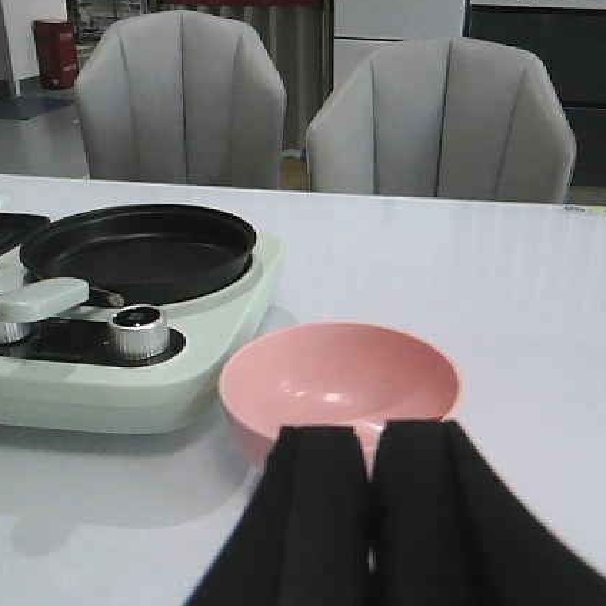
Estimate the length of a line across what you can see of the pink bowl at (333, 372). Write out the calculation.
Real size ≈ 12.9 cm
Edge pixels: (224, 400), (459, 382)
Size in pixels = √((459 − 224)² + (400 − 382)²) = 236 px
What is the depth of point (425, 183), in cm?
136.5
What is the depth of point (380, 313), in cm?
59.6
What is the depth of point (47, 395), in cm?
38.2
